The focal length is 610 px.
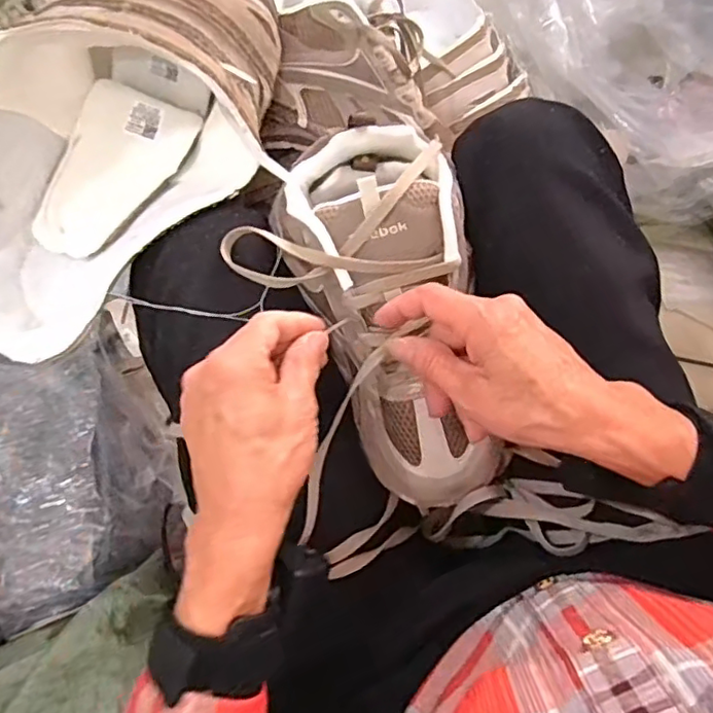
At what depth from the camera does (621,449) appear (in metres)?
0.282

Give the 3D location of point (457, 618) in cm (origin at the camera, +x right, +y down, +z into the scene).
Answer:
(6.6, 16.5, 41.4)

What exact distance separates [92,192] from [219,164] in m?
0.100

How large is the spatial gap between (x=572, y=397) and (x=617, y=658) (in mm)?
105

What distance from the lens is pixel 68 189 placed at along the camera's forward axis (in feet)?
1.367

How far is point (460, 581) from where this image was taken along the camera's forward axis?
420 millimetres

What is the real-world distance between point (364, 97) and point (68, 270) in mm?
246

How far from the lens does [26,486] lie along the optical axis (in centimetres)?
61.1

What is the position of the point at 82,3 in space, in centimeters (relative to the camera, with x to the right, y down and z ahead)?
(-17.2, -22.4, 36.0)

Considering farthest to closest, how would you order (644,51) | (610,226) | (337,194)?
1. (644,51)
2. (337,194)
3. (610,226)

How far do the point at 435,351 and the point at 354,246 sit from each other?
0.077 metres

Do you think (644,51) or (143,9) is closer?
(143,9)

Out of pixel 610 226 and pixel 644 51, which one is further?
pixel 644 51

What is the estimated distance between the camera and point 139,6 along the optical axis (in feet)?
1.165

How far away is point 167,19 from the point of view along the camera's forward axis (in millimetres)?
356

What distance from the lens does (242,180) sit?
0.372m

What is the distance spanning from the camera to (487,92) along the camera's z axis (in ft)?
1.753

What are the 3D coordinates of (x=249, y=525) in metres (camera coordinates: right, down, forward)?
(-0.047, 0.073, 0.284)

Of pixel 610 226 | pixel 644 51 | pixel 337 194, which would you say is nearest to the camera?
pixel 610 226

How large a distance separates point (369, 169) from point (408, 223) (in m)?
0.059

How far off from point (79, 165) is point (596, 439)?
1.234ft

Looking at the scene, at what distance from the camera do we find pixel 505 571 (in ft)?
1.385
